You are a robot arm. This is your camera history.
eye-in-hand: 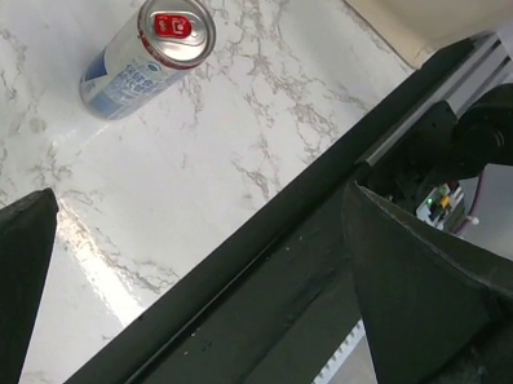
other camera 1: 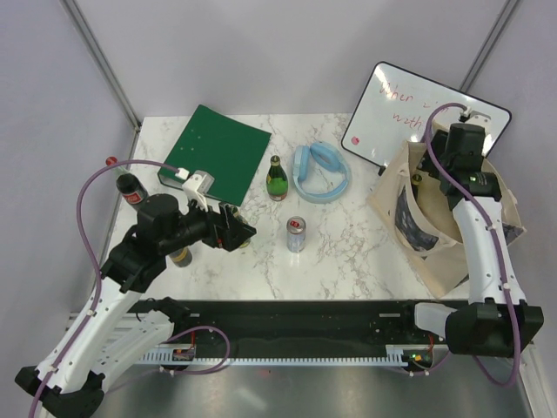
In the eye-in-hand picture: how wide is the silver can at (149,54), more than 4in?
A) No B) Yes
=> A
